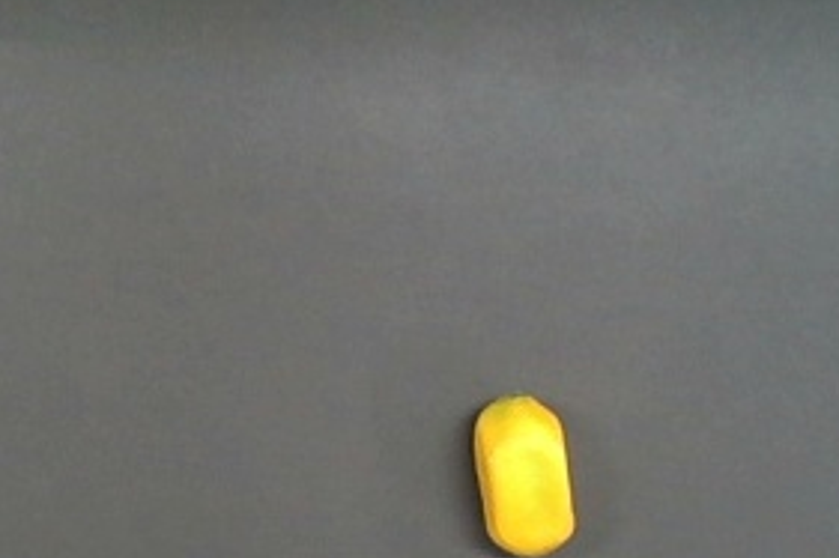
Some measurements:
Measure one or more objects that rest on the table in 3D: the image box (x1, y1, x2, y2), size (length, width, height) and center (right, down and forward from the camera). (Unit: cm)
yellow block: [475, 394, 576, 558]; [8.0, 4.4, 4.6]; [5.0, 10.0, 58.9] cm

